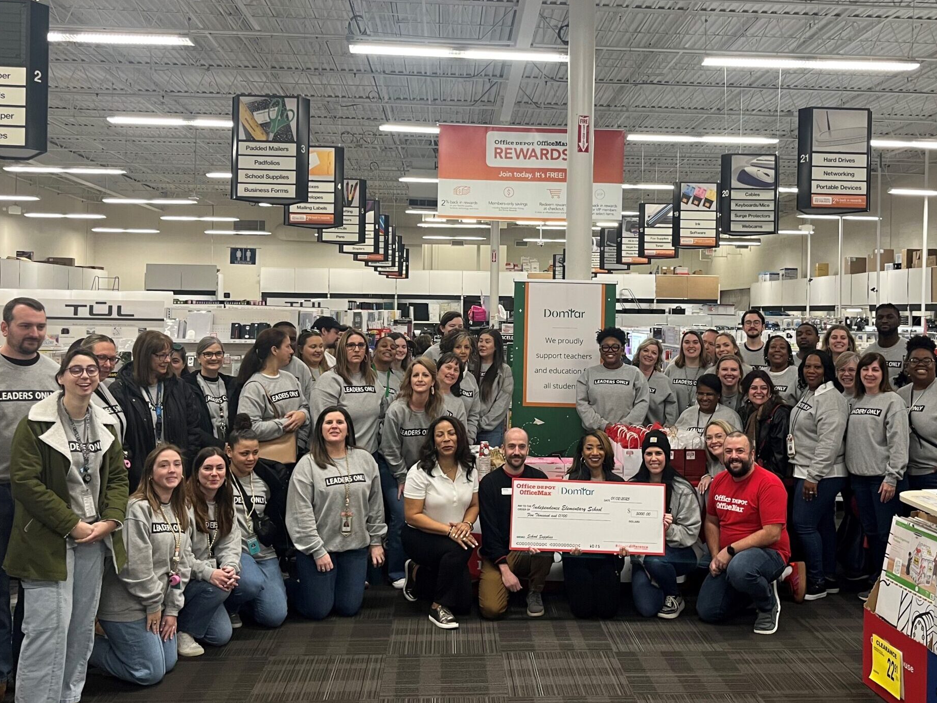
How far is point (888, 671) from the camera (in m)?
3.994
